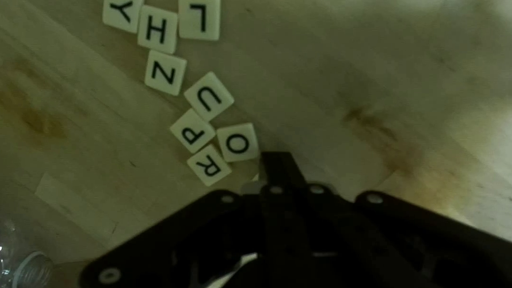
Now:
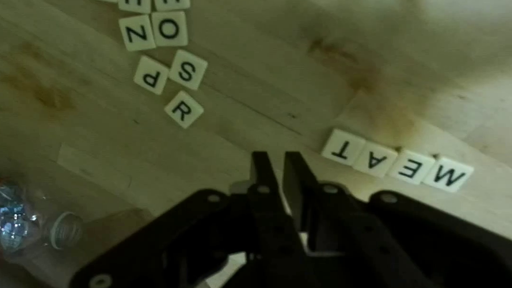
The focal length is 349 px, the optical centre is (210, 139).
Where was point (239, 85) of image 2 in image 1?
[258, 144]
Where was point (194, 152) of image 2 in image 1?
hidden
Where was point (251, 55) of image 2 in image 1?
[276, 114]
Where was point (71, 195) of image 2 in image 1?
[44, 231]
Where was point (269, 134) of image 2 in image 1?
hidden
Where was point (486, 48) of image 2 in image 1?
out of view
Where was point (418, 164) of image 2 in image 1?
hidden
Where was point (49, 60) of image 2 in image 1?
[45, 81]
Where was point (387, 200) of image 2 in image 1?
on the gripper
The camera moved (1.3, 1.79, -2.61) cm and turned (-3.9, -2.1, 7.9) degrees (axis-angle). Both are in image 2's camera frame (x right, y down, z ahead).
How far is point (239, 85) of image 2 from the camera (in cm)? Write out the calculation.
Same point in image 1: (258, 144)
Lens distortion: small
With the camera's turn undone = (258, 144) rotated by (3.9, 2.1, -7.9) degrees = (270, 113)
Disparity in x = 270 − 239 = 31 px
Pixels from centre = 270 − 210 = 60 px
Depth = (focal length × move right − pixels from centre × move ahead) ÷ disparity = (349 × 1.3 − 60 × (-2.61)) ÷ 31 = (453.7 − (-156.6)) ÷ 31 = 610.3 ÷ 31 = 19.7 cm
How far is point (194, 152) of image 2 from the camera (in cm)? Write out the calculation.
Same point in image 1: hidden, so can't triangulate
Estimated depth ≈ 23.3 cm
